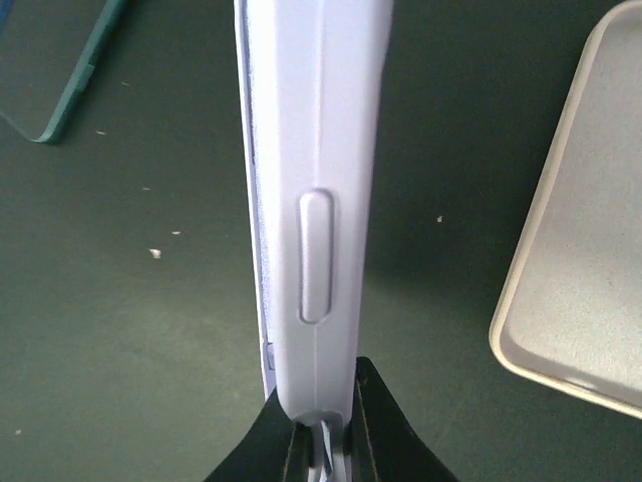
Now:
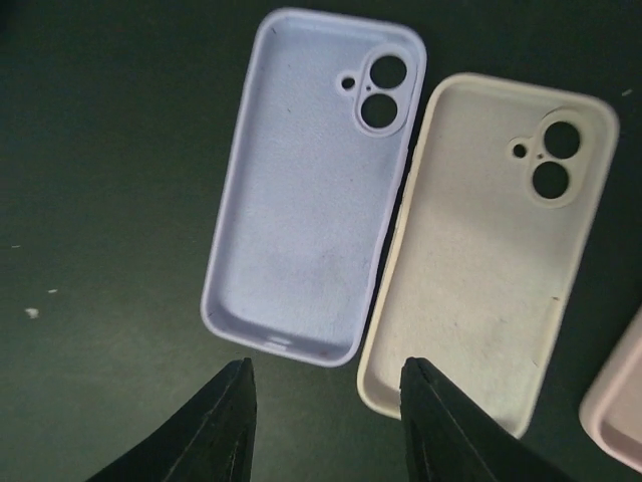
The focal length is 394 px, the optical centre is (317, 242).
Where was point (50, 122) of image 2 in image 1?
[189, 70]
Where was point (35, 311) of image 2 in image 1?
[158, 252]
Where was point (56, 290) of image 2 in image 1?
[178, 233]
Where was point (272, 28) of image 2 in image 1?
out of view
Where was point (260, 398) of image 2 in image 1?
[377, 353]
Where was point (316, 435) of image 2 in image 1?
[435, 398]
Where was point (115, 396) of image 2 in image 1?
[227, 340]
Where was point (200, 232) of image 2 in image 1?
hidden
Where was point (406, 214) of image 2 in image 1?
[559, 160]
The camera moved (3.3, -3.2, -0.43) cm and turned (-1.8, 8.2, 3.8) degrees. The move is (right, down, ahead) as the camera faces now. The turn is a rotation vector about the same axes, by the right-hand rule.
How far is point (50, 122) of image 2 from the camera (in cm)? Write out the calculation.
Same point in image 1: (189, 70)
Lens distortion: small
With the camera's turn undone = (189, 70) rotated by (1.8, -8.2, -3.8) degrees = (108, 55)
Disparity in y = 55 - 122 = -67 px
Pixels from centre = 55 - 242 = -187 px
Depth = (focal length * move down - pixels from centre * move ahead) / disparity = (394 * (-3.2) - (-187) * (-0.43)) / (-67) = (-1260.8 - 80.41) / (-67) = -1341.21 / (-67) = 20.0 cm
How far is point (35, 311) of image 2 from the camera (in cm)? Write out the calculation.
Same point in image 1: (158, 252)
Lens distortion: small
With the camera's turn undone = (158, 252) rotated by (1.8, -8.2, -3.8) degrees = (89, 253)
Disparity in y = 253 - 311 = -58 px
Pixels from centre = 253 - 242 = 11 px
Depth = (focal length * move down - pixels from centre * move ahead) / disparity = (394 * (-3.2) - 11 * (-0.43)) / (-58) = (-1260.8 - (-4.73)) / (-58) = -1256.07 / (-58) = 21.7 cm
